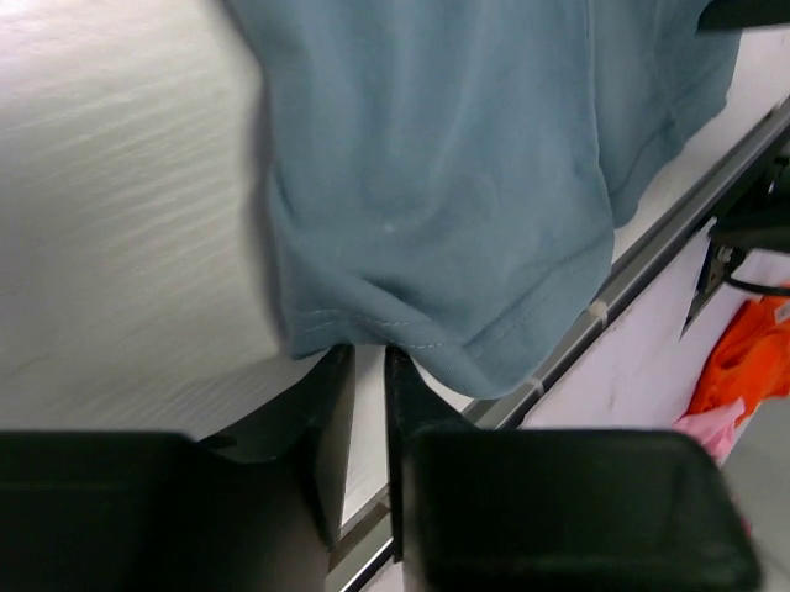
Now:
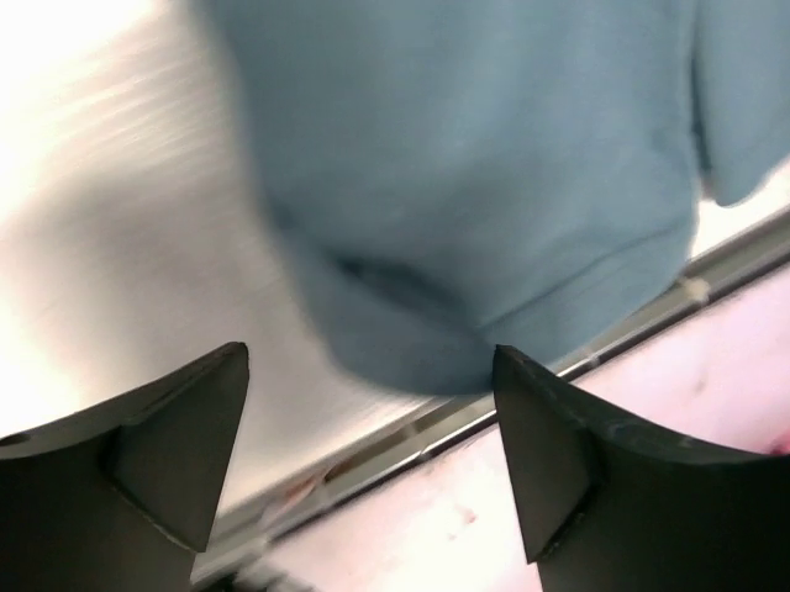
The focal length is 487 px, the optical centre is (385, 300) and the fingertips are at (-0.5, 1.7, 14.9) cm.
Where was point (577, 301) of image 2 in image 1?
[538, 310]
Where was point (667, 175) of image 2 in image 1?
[588, 199]
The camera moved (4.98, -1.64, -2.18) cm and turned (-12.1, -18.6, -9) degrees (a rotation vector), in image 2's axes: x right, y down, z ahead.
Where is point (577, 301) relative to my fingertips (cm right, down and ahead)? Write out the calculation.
In image 1: (538, 310)
Lens distortion: small
With the camera's turn undone = (538, 310) rotated by (12.1, 18.6, 9) degrees = (748, 241)
Shift in x = 748 − 577 = 171 px
Pixels from centre = 748 − 385 = 363 px
Depth = (focal length × move right − pixels from centre × move ahead) ÷ shift = (487 × 4.98 − 363 × (-2.18)) ÷ 171 = (2425.26 − (-791.34)) ÷ 171 = 3216.6 ÷ 171 = 18.8 cm
Right of the camera = (x − centre x) × depth ÷ focal length = (577 − 385) × 18.8 ÷ 487 = 7.4 cm
Down from the camera = (y − centre y) × depth ÷ focal length = (301 − 300) × 18.8 ÷ 487 = 0.0 cm
From the fingertips = (right, down, depth) − fingertips = (7.4, 0.0, 18.8) − (-0.5, 1.7, 14.9) = (7.9, -1.7, 3.9) cm
Would closing now pinch that exact spot? no
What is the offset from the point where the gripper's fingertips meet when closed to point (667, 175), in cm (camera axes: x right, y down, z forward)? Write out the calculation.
In image 1: (588, 199)
Lens distortion: small
With the camera's turn undone = (588, 199) rotated by (12.1, 18.6, 9) degrees = (867, 104)
Shift in x = 867 − 667 = 200 px
Pixels from centre = 867 − 385 = 482 px
Depth = (focal length × move right − pixels from centre × move ahead) ÷ shift = (487 × 4.98 − 482 × (-2.18)) ÷ 200 = (2425.26 − (-1050.76)) ÷ 200 = 3476.02 ÷ 200 = 17.4 cm
Right of the camera = (x − centre x) × depth ÷ focal length = (667 − 385) × 17.4 ÷ 487 = 10.1 cm
Down from the camera = (y − centre y) × depth ÷ focal length = (175 − 300) × 17.4 ÷ 487 = -4.5 cm
From the fingertips = (right, down, depth) − fingertips = (10.1, -4.5, 17.4) − (-0.5, 1.7, 14.9) = (10.6, -6.2, 2.5) cm
Would closing now pinch that exact spot? no
